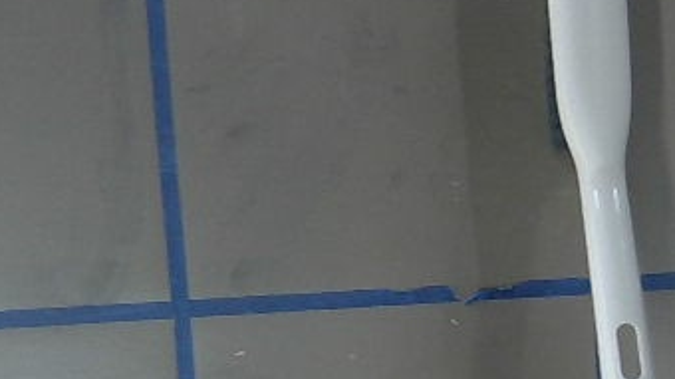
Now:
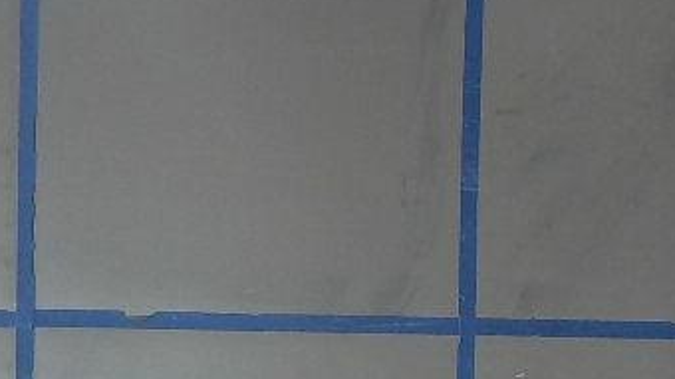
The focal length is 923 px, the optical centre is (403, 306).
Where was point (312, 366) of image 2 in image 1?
[29, 361]
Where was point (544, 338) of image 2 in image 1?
[260, 314]
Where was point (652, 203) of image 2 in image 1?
[354, 171]
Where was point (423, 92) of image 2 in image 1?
[111, 76]
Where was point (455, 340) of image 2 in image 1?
[170, 323]
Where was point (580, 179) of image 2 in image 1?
[280, 153]
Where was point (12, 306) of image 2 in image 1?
out of view
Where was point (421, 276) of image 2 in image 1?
[129, 263]
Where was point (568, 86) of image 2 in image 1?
[258, 59]
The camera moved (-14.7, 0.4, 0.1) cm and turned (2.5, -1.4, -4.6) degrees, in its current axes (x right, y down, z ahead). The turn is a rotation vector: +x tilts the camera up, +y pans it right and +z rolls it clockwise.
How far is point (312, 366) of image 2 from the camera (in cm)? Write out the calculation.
In image 1: (29, 361)
Lens distortion: small
Corrected for the turn = (29, 361) rotated by (-2.5, 1.4, 4.6) degrees = (49, 372)
Disparity in x = 49 - 312 = -263 px
Pixels from centre = 49 - 403 = -354 px
Depth = (focal length * move right - pixels from centre * move ahead) / disparity = (923 * (-14.7) - (-354) * 0.1) / (-263) = (-13568.1 - (-35.4)) / (-263) = -13532.7 / (-263) = 51.5 cm
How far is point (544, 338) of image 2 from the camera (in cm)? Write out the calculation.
In image 1: (260, 314)
Lens distortion: small
Corrected for the turn = (260, 314) rotated by (-2.5, 1.4, 4.6) degrees = (281, 344)
Disparity in x = 281 - 544 = -263 px
Pixels from centre = 281 - 403 = -122 px
Depth = (focal length * move right - pixels from centre * move ahead) / disparity = (923 * (-14.7) - (-122) * 0.1) / (-263) = (-13568.1 - (-12.2)) / (-263) = -13555.9 / (-263) = 51.5 cm
